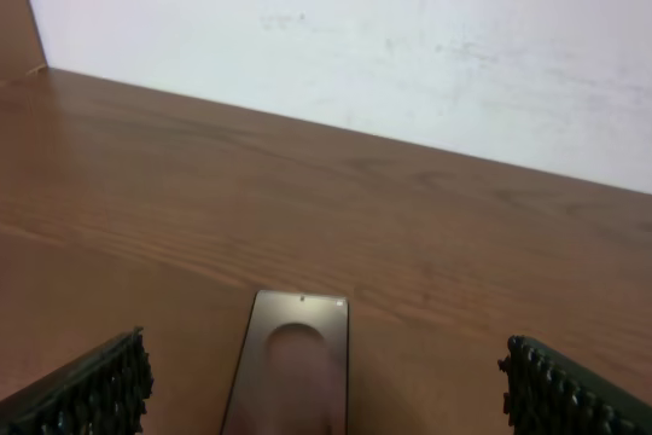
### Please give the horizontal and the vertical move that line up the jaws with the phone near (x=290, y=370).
Left by 3.3 cm, then down by 14.7 cm

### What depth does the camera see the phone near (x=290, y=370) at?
About 27.8 cm

